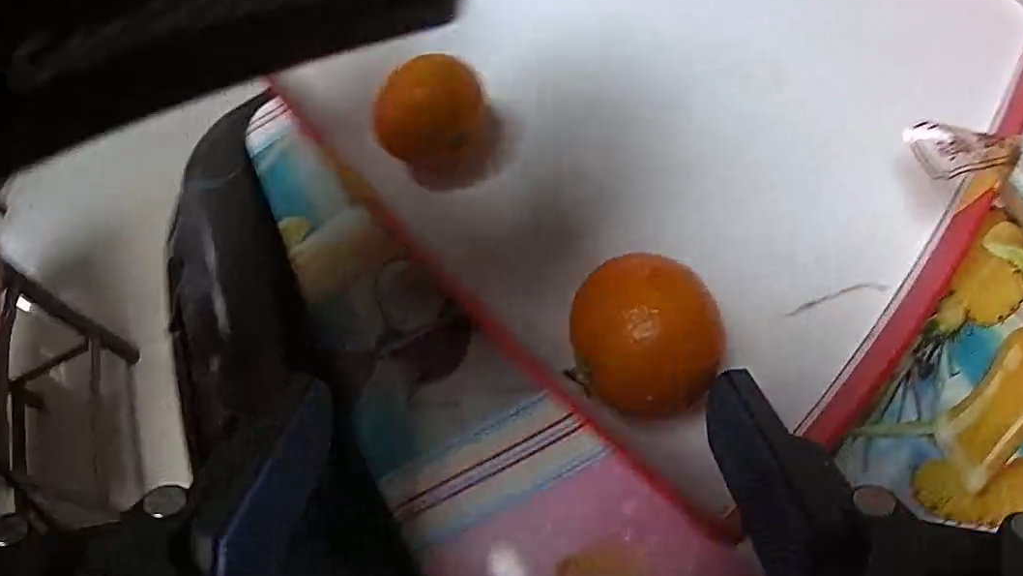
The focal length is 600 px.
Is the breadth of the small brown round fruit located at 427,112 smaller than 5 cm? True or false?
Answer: True
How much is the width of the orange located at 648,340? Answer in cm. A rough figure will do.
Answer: I'd say 3 cm.
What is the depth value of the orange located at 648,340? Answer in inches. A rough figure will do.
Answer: It's 5 in away.
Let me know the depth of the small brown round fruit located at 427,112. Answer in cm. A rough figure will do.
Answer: 16 cm.
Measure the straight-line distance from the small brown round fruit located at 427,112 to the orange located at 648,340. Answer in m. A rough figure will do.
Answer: Somewhere around 0.08 m.
